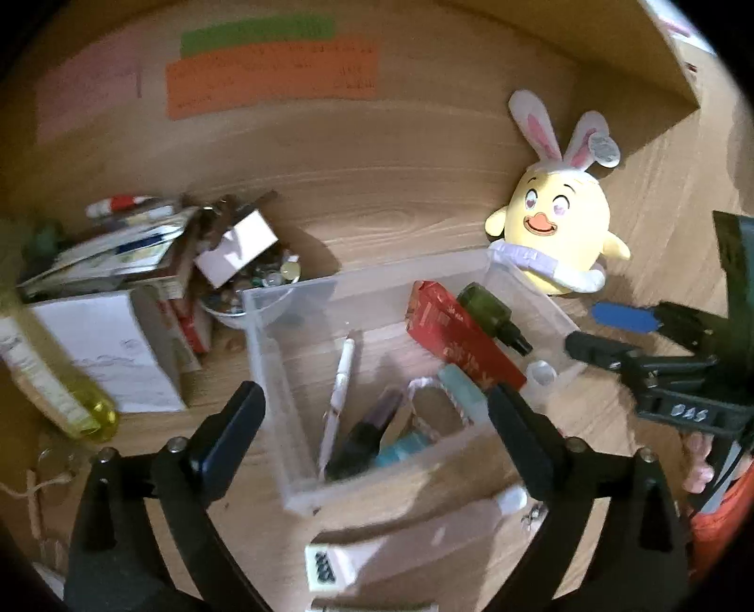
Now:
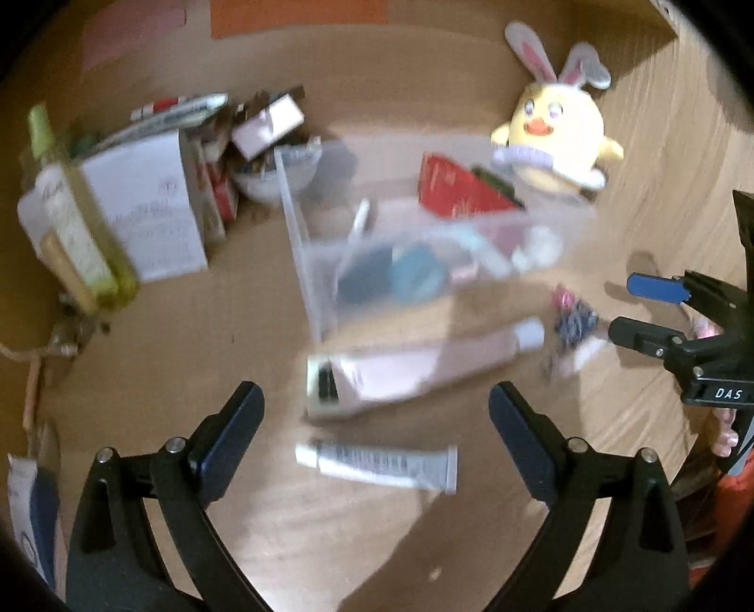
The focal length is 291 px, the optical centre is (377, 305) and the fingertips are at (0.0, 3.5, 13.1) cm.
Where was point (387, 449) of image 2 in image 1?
[378, 610]
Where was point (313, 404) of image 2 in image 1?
[313, 582]
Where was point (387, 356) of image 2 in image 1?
[377, 537]
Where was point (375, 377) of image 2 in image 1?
[367, 561]
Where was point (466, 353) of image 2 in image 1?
[451, 530]
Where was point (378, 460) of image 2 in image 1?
out of view
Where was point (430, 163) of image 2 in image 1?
[420, 294]
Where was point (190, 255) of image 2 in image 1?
[164, 398]
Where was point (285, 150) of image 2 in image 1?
[257, 291]
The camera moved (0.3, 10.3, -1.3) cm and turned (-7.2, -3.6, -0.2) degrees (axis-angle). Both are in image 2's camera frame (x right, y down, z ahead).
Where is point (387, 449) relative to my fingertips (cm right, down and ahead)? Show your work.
In image 1: (378, 610)
Lens distortion: too large to triangulate
Depth ~ 14.9 cm
Right of the camera ~ 0.5 cm
Down from the camera ~ 8.1 cm
From the fingertips = (right, down, depth) - fingertips = (0.5, 8.1, 14.9) - (0.0, 3.5, 13.1) = (0.5, 4.6, 1.8) cm
Between the fingers? no
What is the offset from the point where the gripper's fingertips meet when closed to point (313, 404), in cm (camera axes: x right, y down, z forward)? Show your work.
In image 1: (313, 582)
Lens distortion: too large to triangulate
Depth ~ 15.0 cm
Right of the camera ~ -3.5 cm
Down from the camera ~ 5.4 cm
From the fingertips = (right, down, depth) - fingertips = (-3.5, 5.4, 15.0) - (0.0, 3.5, 13.1) = (-3.5, 1.9, 1.9) cm
Between the fingers? no
